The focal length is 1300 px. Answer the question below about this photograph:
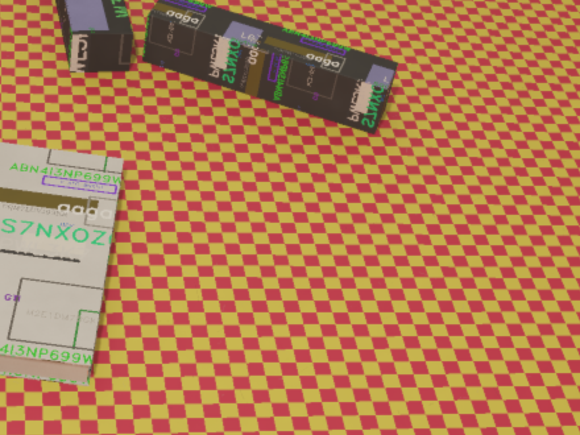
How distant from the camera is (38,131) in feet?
3.091

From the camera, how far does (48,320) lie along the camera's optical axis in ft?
2.573

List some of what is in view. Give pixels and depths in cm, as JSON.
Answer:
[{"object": "book", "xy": [3, 262], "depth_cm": 81.3}]

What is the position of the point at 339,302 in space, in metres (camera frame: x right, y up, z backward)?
(0.033, -0.056, -0.868)

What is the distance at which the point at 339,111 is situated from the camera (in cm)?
100.1

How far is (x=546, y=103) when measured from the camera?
3.526ft

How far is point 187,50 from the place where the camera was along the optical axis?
1.005 m

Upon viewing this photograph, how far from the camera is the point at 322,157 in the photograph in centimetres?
97.5

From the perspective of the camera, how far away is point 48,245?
0.831m

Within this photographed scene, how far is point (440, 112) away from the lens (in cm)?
104.1
